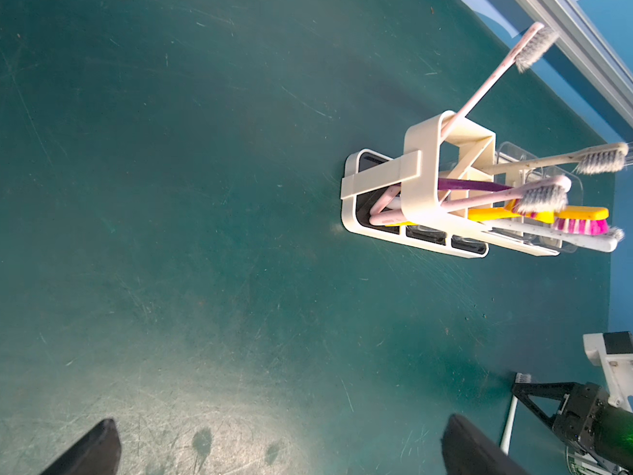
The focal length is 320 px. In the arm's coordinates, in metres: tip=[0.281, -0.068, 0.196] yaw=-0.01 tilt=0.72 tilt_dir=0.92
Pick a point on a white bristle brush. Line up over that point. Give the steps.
White bristle brush: at (600, 158)
Where the gripper would land: (172, 328)
Offset right in the picture ≈ 0.217 m
Offset up in the picture ≈ 0.104 m
Picture right, in the arm's axes = (cos(yaw), sin(yaw)) = (cos(-0.01), sin(-0.01)) = (1.000, -0.010)
Picture up, in the arm's axes = (-sin(yaw), cos(yaw)) = (0.010, 1.000)
Move = offset right × picture right + offset up × picture up = 0.217 × (1.000, -0.010) + 0.104 × (0.010, 1.000) = (0.218, 0.102) m
Target = tip + move = (0.281, -0.068) + (0.218, 0.102) = (0.499, 0.034) m
Length of the move = √(0.218² + 0.102²) = 0.241 m
Lined up already (within 0.02 m)? 0.241 ≥ 0.02, so no
